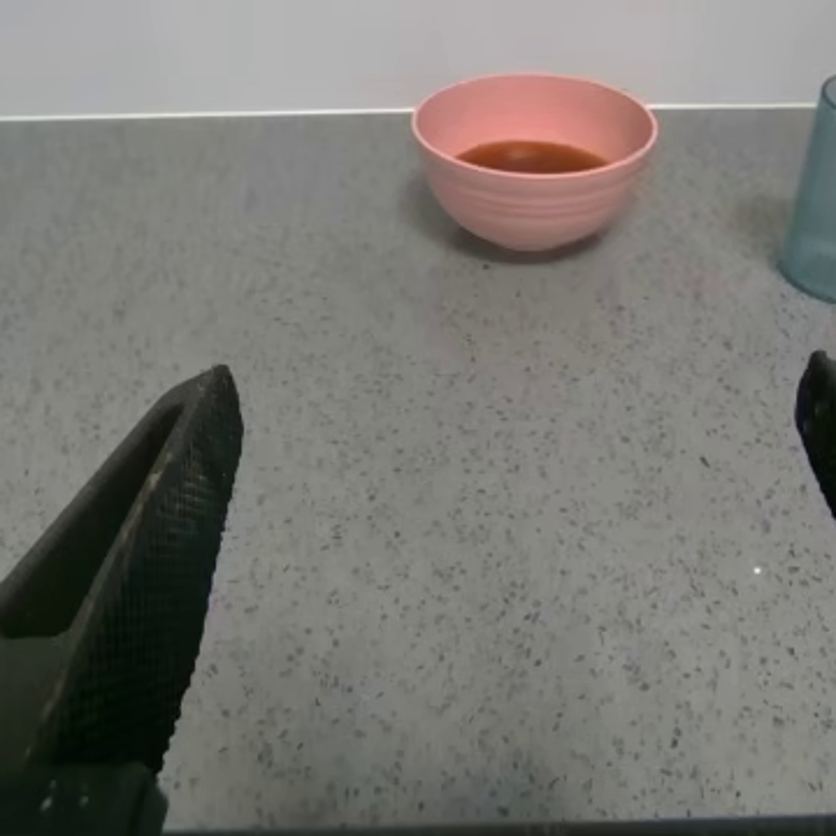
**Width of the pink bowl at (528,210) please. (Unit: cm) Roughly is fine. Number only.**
12

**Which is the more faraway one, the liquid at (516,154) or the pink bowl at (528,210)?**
liquid

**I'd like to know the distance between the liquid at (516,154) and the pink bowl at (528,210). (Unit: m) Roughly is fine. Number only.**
0.11

